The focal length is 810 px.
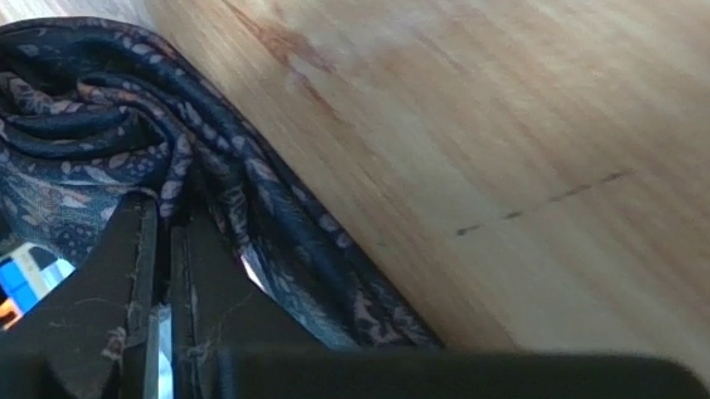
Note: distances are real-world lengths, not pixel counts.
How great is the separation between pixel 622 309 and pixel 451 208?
2.2 cm

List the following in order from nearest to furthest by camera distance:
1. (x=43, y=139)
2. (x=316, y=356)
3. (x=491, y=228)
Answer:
(x=316, y=356), (x=491, y=228), (x=43, y=139)

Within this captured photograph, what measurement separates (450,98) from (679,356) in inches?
1.21

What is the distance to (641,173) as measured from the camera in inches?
2.80

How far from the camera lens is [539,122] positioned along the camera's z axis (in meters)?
0.077

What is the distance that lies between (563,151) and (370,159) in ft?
0.117

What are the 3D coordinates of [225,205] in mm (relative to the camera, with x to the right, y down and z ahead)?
(-22, 1, 137)

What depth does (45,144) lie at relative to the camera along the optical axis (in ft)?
0.455

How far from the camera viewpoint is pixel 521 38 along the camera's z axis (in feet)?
0.235

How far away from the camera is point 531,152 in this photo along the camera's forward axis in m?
0.081

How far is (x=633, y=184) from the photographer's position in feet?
0.238

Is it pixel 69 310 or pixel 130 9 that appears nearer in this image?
pixel 69 310

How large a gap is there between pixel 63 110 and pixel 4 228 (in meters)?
0.061

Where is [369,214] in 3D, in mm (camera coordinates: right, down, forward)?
(1, 2, 119)

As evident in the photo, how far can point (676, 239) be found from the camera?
0.073 meters

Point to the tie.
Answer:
(90,123)

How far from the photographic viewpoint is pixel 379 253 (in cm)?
12.5

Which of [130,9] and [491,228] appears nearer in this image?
[491,228]
